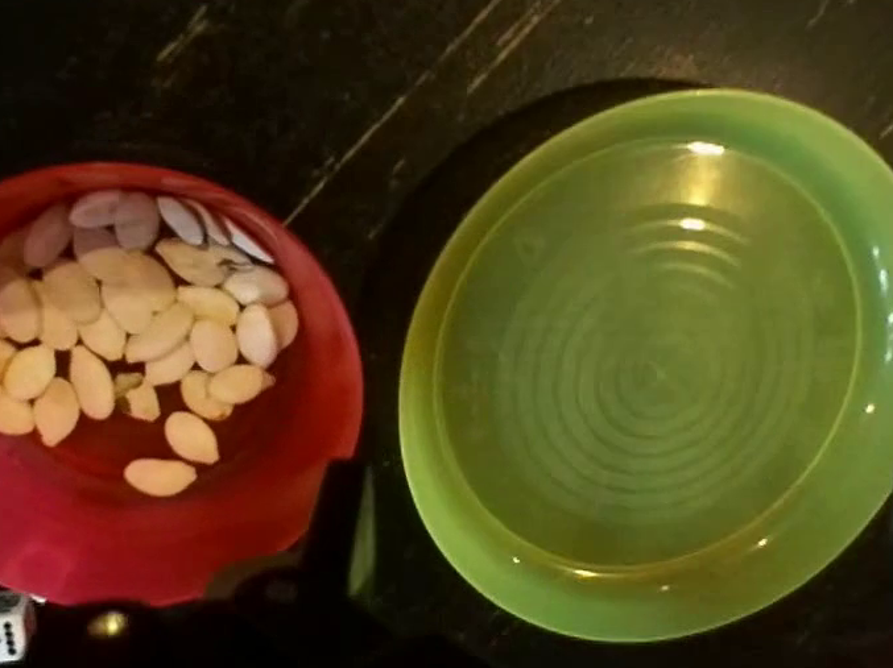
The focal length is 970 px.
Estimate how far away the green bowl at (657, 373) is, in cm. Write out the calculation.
Actual span ≈ 18.9 cm
Opposite edges: (522, 619), (813, 111)
Span in the image = sqrt((813 - 522)^2 + (619 - 111)^2) = 585 px
Distance from the camera = focal length * actual span / span in the image = 970 * 18.9 / 585 = 31.3 cm
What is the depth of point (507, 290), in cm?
30.3
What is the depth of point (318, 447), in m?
0.294
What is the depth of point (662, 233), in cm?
30.8
